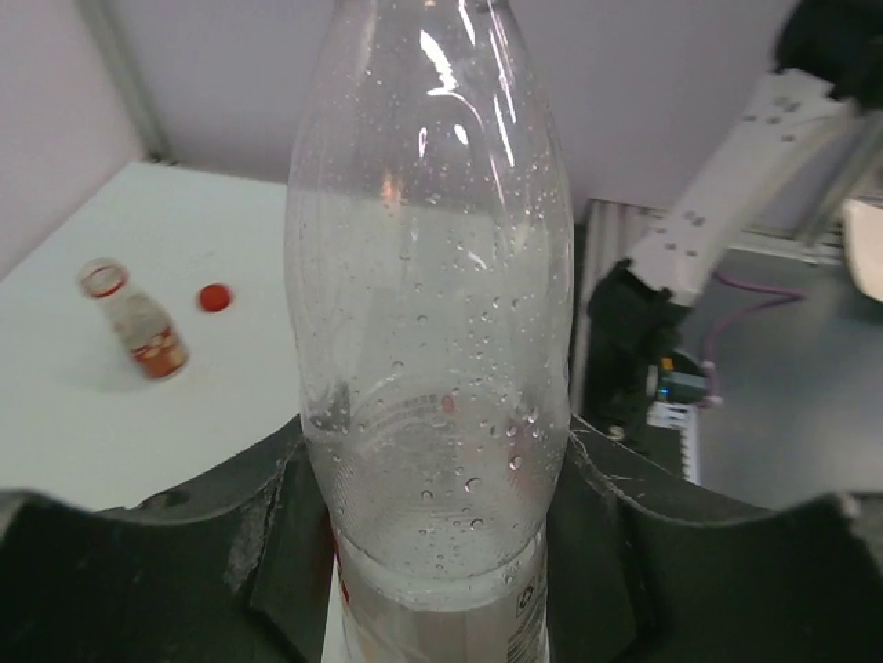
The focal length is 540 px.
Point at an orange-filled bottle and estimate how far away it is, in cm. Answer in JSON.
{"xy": [155, 346], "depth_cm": 55.6}
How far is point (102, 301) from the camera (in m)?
0.51
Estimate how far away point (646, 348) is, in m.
0.51
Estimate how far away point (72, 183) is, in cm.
78.7
